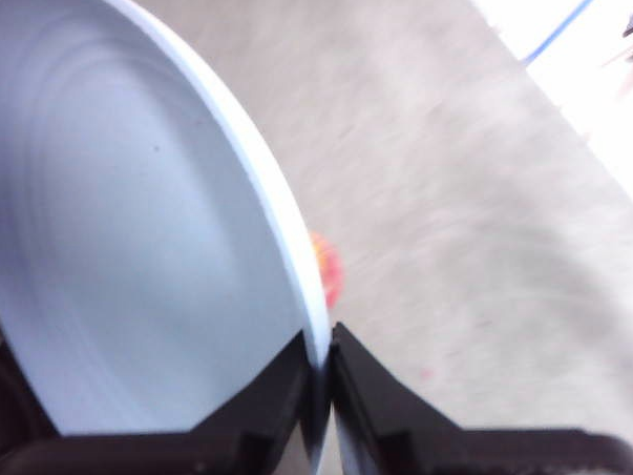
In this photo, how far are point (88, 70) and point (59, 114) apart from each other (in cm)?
2.5

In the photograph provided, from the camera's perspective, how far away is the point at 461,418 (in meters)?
0.432

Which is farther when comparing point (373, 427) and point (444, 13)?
point (444, 13)

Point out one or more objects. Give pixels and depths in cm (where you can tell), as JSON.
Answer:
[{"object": "apple", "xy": [326, 271]}, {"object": "blue plate", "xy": [118, 253], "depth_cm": 17.9}]

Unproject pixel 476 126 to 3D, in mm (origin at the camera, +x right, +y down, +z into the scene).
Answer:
(208, -145, 623)

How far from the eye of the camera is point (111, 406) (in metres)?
0.198

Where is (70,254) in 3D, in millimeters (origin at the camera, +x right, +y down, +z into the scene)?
(-98, 7, 194)

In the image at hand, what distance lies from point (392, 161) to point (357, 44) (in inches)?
6.86

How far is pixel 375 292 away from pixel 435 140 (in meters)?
0.230

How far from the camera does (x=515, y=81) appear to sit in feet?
2.303

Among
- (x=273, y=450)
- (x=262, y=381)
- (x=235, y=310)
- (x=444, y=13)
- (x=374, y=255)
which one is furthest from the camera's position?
(x=444, y=13)

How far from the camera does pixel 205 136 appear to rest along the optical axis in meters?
0.136

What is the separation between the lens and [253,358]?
154 millimetres

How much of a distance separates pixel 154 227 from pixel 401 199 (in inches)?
15.31

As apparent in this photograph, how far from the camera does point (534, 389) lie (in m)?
0.474

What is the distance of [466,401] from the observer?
44.1 cm

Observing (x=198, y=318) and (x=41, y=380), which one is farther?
(x=41, y=380)

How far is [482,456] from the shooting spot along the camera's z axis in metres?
0.053
